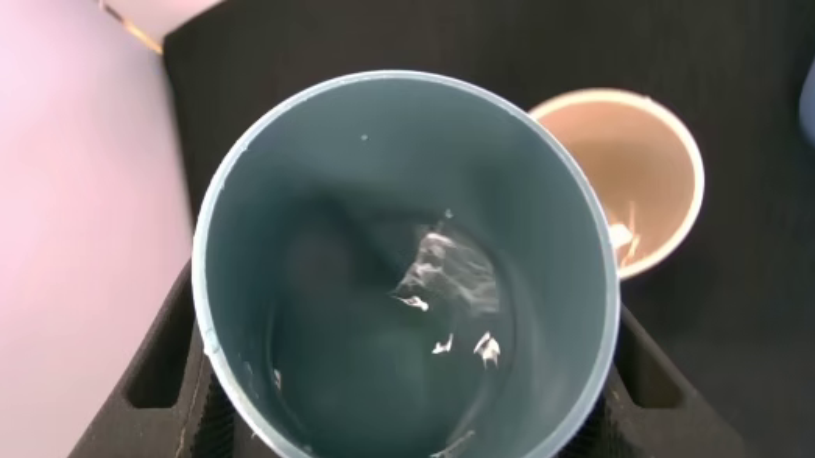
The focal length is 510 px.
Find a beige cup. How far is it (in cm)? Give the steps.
Pixel: (628, 140)
Endpoints: (591, 89), (677, 244)
Size in the image = sqrt((677 - 591)^2 + (244 - 89)^2) = 177 px
Real size ≈ 7.2 cm
Distance from the camera = focal length * real size / size in the image = 510 * 7.2 / 177 = 20.7 cm
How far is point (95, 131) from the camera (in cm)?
35.6
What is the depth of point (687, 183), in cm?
19.7
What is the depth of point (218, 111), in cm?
41.6
